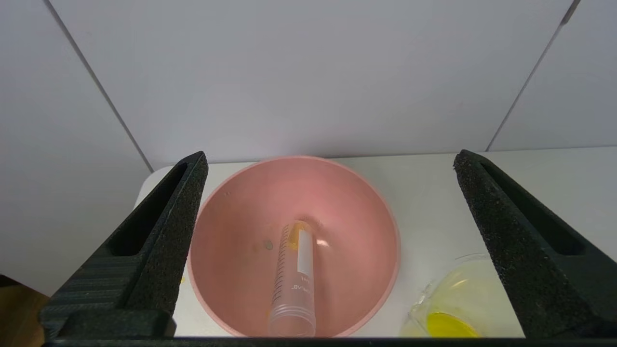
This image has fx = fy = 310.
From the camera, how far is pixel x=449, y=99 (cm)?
31.1 cm
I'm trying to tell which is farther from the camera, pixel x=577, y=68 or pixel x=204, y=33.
pixel x=577, y=68
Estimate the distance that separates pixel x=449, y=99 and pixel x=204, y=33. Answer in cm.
23.7 cm
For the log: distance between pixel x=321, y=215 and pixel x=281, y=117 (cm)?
10.8 cm
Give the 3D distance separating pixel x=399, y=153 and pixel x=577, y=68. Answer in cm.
18.2 cm
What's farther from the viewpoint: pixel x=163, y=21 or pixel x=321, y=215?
pixel x=321, y=215
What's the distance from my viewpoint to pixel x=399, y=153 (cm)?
37.6 cm
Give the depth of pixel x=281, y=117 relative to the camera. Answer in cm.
32.3 cm
